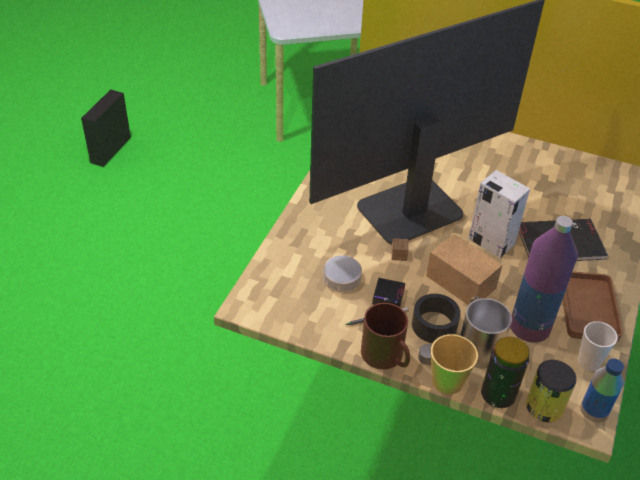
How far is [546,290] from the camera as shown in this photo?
5.426 ft

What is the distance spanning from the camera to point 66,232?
112.98 inches

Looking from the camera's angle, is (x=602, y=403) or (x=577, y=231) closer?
(x=602, y=403)

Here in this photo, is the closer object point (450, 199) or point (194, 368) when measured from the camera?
point (450, 199)

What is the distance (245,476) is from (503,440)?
72.1cm

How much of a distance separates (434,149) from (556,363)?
560mm

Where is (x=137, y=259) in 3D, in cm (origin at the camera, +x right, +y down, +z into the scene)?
(-60.5, 6.5, 279.1)

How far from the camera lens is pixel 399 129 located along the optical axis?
1.82m

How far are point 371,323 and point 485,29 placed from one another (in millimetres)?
658

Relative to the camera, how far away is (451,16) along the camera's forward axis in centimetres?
211.6

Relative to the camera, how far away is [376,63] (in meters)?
1.66

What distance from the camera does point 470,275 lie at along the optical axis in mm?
1792

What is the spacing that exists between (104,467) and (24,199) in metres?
1.15

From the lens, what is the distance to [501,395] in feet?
5.30

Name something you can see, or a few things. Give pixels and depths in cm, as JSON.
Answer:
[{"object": "can", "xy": [550, 390], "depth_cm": 155.9}, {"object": "cube", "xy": [399, 249], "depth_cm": 190.1}]

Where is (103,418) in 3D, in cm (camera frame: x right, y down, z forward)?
(-60.6, 50.0, 235.7)

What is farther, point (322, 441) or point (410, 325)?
point (322, 441)

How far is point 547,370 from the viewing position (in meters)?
1.58
